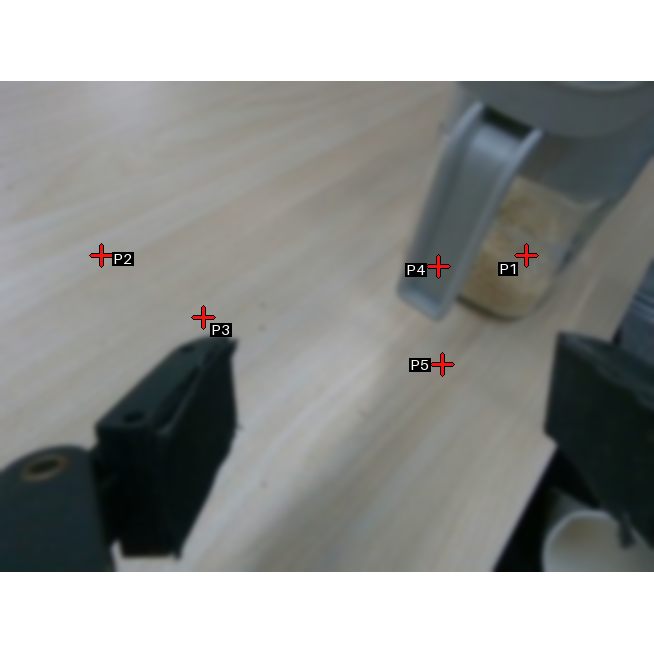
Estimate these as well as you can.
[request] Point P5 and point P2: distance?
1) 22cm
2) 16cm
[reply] 2
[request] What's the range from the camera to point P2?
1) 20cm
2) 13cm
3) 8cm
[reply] 1
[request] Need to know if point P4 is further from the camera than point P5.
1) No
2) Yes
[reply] 1
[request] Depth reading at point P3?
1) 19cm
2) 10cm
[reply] 1
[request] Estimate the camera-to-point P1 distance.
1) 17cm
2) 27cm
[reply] 1
